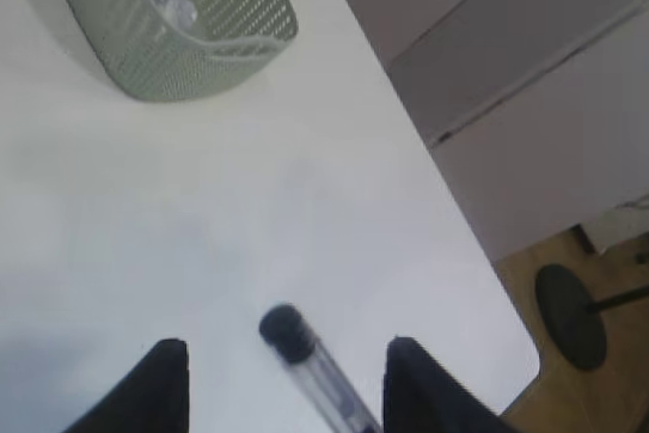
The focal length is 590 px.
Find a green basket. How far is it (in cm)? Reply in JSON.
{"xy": [246, 24], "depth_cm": 52.8}
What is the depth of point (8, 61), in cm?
41.6
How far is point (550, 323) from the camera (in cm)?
216.3
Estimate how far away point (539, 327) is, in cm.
212.5
